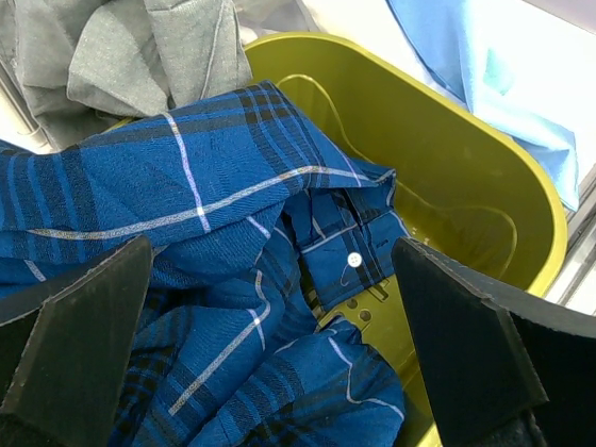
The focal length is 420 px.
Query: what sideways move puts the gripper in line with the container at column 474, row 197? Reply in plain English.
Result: 15.5 cm right, roughly.
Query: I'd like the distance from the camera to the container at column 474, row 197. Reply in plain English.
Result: About 32.9 cm.
